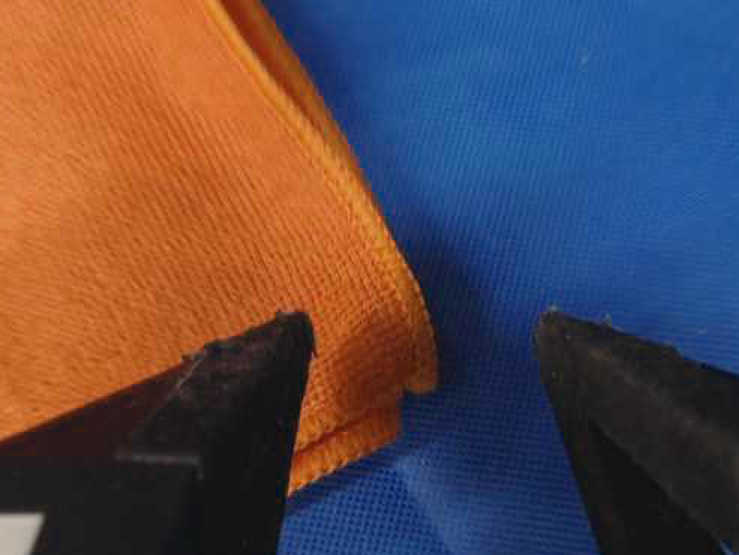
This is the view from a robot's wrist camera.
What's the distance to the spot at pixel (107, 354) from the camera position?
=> 7.4 inches
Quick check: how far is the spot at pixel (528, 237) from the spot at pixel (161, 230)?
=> 2.9 inches
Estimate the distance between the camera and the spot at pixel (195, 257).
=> 7.6 inches
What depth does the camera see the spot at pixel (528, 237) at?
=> 7.8 inches
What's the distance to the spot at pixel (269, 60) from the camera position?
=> 8.1 inches
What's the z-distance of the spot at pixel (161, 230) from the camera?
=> 7.7 inches
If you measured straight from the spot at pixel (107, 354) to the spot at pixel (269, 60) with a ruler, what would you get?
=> 2.7 inches
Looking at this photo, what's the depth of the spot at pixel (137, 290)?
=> 7.6 inches
